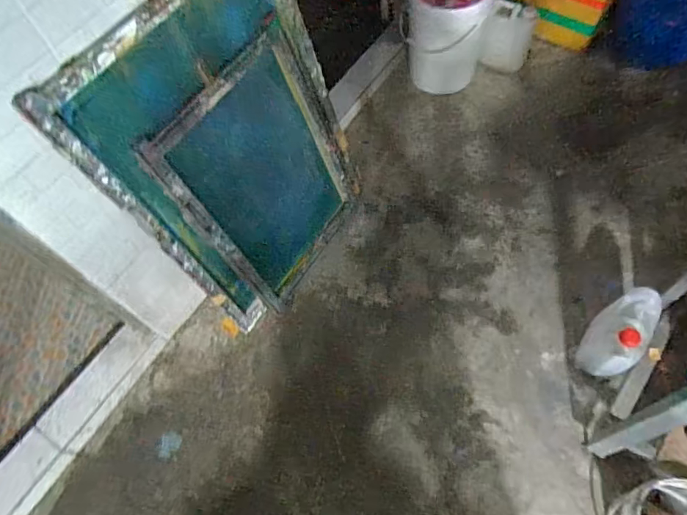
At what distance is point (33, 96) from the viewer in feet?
2.522

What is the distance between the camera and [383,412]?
1.339m

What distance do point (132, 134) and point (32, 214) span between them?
0.235 m

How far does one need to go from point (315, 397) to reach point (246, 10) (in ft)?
3.268

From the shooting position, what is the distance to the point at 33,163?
33.91 inches

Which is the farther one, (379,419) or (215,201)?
(379,419)

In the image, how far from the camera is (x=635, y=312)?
117.0cm

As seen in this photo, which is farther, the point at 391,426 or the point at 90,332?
the point at 90,332

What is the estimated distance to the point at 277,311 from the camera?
1.449 meters

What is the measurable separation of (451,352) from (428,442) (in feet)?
0.831

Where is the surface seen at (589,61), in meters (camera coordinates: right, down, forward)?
(0.909, -0.725, 1.769)

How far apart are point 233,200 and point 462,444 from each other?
2.868 feet

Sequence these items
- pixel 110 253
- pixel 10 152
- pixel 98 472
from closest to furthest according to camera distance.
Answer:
1. pixel 10 152
2. pixel 110 253
3. pixel 98 472

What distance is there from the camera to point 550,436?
1.247m

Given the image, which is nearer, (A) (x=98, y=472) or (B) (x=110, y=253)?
(B) (x=110, y=253)

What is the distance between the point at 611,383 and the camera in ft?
4.141

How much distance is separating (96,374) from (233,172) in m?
0.711

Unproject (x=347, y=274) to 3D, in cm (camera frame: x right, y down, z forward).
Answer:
(1.3, 5.4, 151.3)

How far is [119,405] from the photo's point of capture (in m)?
1.359

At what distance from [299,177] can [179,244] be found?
1.321 feet

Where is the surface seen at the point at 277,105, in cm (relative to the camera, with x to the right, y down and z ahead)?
(-17.0, -39.0, 122.7)

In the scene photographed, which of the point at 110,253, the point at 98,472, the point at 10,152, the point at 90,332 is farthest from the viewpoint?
the point at 90,332

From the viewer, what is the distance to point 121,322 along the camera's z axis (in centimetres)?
141.2
